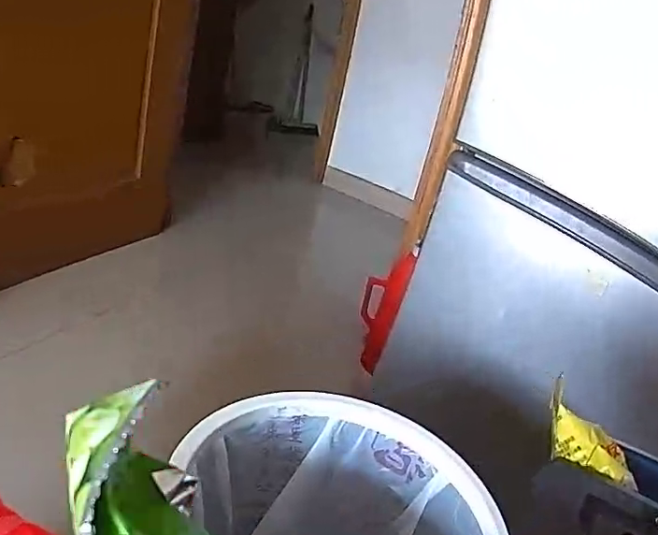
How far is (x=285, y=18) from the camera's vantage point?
3366 mm

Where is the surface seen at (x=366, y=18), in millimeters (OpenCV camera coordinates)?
(230, -1097, 2383)

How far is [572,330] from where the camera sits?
67.8 centimetres

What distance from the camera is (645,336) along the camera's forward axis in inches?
24.68

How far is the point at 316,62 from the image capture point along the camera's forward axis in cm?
367.4

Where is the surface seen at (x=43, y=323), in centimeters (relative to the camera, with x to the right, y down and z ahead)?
(-62.9, 10.9, 116.1)

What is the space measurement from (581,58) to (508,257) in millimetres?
268

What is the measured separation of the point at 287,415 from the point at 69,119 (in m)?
1.094

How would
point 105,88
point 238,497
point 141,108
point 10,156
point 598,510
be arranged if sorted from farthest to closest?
point 141,108 → point 105,88 → point 10,156 → point 238,497 → point 598,510

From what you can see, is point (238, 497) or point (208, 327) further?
point (208, 327)

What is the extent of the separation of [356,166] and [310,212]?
463 millimetres

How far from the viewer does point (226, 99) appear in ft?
10.111

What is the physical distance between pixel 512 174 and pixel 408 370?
1.035 ft

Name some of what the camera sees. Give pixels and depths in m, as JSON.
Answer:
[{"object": "silver fridge", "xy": [585, 234], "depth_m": 0.650}, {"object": "white bin", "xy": [361, 505], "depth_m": 0.443}, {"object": "brown door", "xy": [62, 28], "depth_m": 1.114}]

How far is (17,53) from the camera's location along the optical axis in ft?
3.403

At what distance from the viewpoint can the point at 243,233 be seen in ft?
6.259

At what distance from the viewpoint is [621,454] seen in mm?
172

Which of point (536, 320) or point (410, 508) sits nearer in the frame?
point (410, 508)
